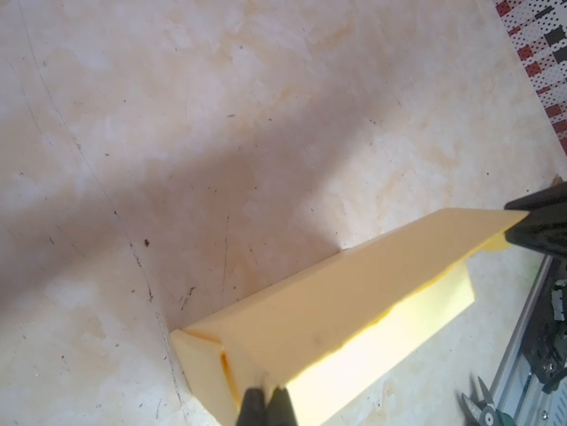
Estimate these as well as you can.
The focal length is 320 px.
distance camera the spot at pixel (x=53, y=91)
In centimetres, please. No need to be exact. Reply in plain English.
Measured from the camera, the spot at pixel (x=53, y=91) is 19 centimetres away.

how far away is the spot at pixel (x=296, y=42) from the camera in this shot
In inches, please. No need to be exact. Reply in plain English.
The camera sees the spot at pixel (x=296, y=42) at a depth of 11 inches.

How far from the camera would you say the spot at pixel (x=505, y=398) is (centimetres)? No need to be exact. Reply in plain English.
The z-distance from the camera to the spot at pixel (x=505, y=398) is 36 centimetres.

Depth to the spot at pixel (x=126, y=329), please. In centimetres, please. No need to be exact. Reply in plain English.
The spot at pixel (x=126, y=329) has a depth from the camera of 18 centimetres.

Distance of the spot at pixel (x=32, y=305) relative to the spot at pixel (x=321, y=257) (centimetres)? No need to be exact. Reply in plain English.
As the crow flies, the spot at pixel (x=321, y=257) to the spot at pixel (x=32, y=305) is 20 centimetres.

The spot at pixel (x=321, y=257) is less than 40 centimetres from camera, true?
Yes.

